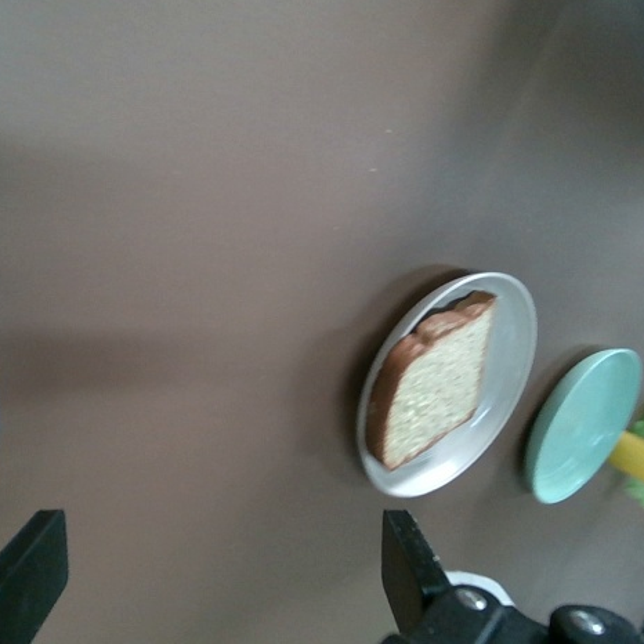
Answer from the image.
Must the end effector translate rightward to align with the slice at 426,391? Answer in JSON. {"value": true}
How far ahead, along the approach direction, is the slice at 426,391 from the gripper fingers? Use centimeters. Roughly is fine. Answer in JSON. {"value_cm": 21}
